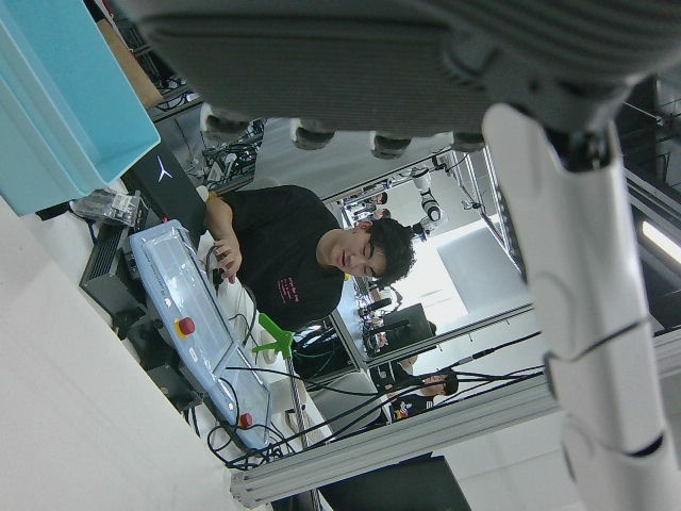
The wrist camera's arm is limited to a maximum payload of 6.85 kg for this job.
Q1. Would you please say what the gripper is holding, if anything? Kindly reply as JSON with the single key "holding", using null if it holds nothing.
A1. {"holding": null}

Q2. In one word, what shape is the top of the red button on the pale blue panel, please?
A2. Round

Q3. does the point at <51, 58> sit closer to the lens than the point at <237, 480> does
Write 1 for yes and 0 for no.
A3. 1

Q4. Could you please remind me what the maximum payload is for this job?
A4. The maximum payload for this job is 6.85 kg.

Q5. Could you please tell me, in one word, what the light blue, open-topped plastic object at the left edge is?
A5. Bin

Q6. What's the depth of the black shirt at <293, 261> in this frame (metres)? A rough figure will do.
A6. 1.60 meters

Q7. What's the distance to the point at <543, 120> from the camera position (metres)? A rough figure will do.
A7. 0.08 meters

